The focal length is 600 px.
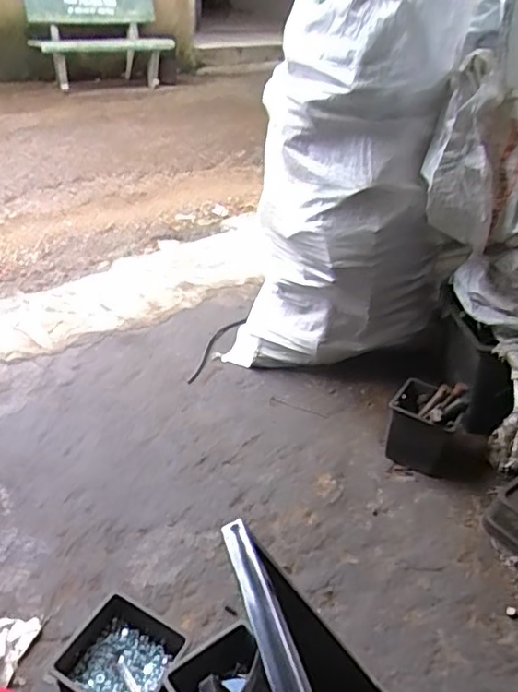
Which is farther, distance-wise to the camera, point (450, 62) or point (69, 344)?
point (69, 344)

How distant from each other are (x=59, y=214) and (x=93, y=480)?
188.9 cm

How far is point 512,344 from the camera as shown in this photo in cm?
119.8

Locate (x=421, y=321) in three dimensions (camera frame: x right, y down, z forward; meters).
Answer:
(0.391, -0.059, 1.446)

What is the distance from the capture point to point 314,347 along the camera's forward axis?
1.406 m

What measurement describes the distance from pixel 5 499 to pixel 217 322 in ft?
2.383

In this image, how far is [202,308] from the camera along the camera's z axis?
1.668 m

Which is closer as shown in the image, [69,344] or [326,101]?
[326,101]

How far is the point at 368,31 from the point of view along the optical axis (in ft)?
3.840

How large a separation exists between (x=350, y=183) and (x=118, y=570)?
83.5 cm

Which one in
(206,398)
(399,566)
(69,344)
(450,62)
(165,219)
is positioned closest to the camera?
(399,566)

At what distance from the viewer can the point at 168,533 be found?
3.407 ft

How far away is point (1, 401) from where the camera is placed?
1.302 meters

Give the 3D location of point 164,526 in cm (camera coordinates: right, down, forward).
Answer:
(-16.6, 31.5, 104.6)

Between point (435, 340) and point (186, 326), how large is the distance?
63.8 cm

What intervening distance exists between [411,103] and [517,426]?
646 millimetres

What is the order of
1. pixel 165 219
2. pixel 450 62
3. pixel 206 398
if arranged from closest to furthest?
1. pixel 450 62
2. pixel 206 398
3. pixel 165 219

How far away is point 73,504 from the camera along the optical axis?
1.077m

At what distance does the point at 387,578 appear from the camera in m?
1.012

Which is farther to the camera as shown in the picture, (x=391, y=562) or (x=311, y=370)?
(x=311, y=370)

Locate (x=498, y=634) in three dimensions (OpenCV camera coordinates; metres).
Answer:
(0.370, 0.446, 0.932)

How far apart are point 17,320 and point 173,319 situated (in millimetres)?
455

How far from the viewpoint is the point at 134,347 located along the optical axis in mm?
1502
